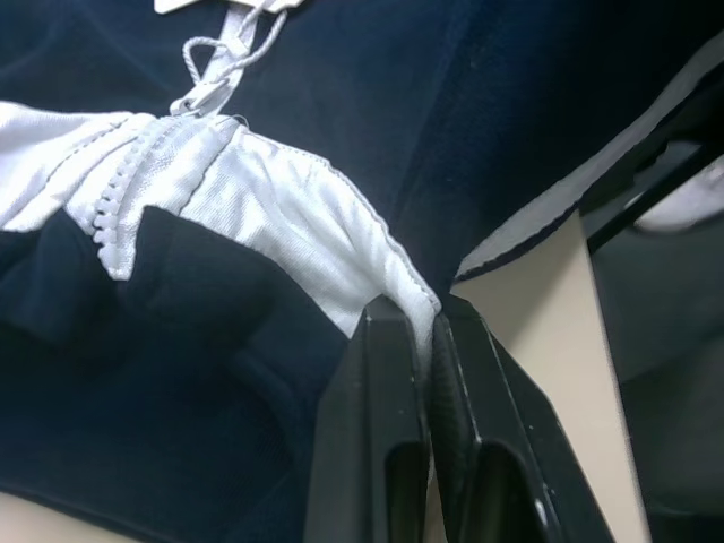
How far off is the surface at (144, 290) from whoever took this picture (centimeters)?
roughly 10.5 centimeters
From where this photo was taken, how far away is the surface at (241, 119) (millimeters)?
roughly 143 millimeters
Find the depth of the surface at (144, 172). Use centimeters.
roughly 11.1 centimeters
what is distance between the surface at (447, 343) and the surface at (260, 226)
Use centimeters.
roughly 5.4 centimeters
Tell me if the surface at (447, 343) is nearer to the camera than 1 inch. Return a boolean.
false
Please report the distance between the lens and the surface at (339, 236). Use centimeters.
roughly 9.9 centimeters
